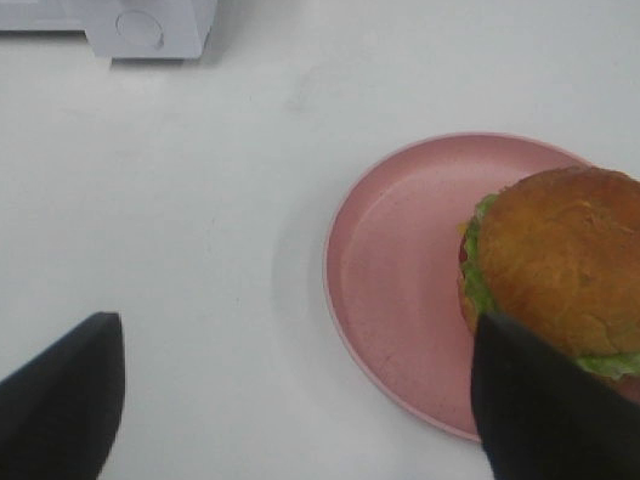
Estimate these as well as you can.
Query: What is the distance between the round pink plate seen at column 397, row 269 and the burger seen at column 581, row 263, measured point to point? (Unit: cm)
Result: Roughly 12.7 cm
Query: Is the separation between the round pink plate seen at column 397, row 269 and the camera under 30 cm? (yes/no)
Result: No
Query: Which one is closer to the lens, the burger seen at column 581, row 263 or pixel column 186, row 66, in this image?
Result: The burger seen at column 581, row 263
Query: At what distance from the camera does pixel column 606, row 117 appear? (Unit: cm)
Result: Roughly 47.3 cm
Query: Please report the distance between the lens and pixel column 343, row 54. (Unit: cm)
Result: Roughly 52.2 cm
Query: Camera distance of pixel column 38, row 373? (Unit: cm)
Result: Roughly 9.1 cm
